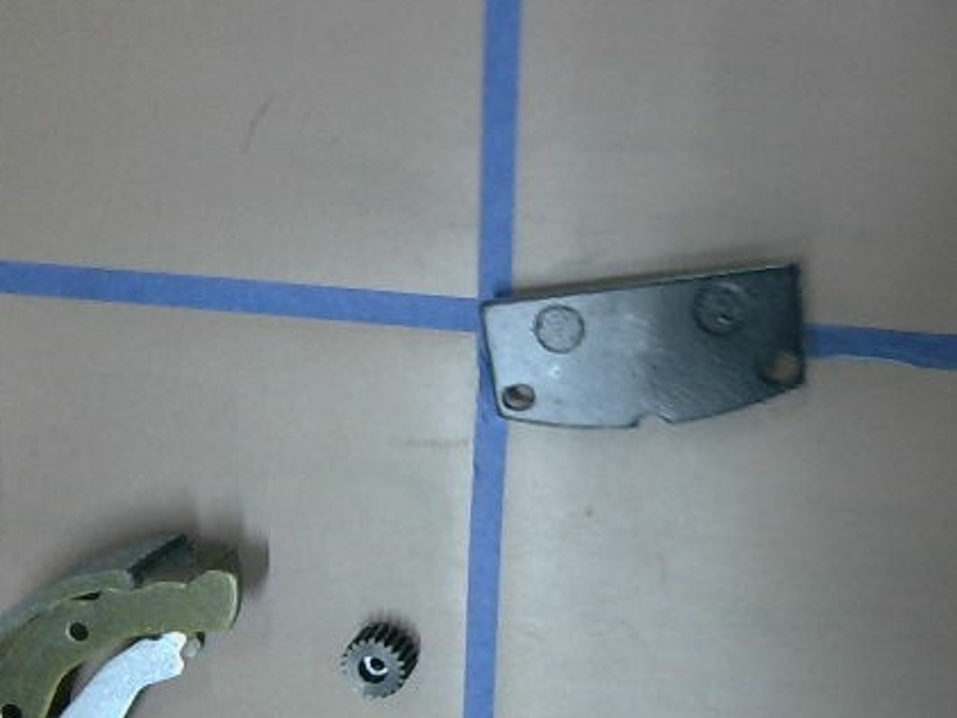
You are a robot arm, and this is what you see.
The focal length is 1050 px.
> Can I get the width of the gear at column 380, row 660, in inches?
1 in.
